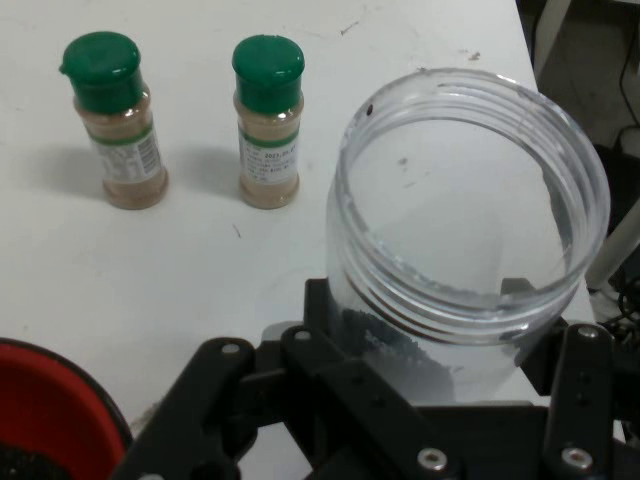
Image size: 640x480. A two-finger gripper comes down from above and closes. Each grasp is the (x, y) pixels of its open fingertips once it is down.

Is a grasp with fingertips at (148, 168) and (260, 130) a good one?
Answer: No

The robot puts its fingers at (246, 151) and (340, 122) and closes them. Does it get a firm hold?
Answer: No

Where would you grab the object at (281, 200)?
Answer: [[213, 100], [324, 103]]

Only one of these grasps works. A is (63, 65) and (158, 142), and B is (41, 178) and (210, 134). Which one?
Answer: A

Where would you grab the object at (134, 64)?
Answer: [[50, 114], [170, 91]]

